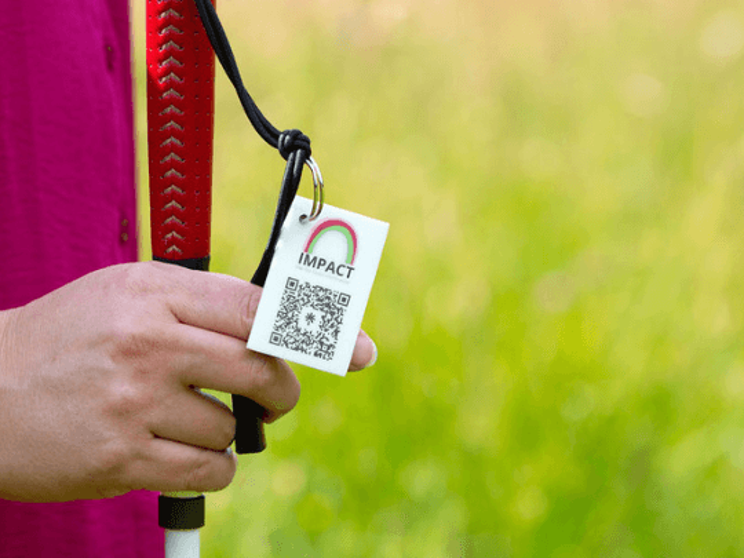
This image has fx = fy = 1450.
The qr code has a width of 2.3 centimeters.
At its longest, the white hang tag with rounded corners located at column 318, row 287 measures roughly 5.4 centimeters.
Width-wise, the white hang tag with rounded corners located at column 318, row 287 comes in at 3.4 centimeters.
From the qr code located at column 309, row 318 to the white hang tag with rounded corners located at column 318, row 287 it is 1.1 centimeters.
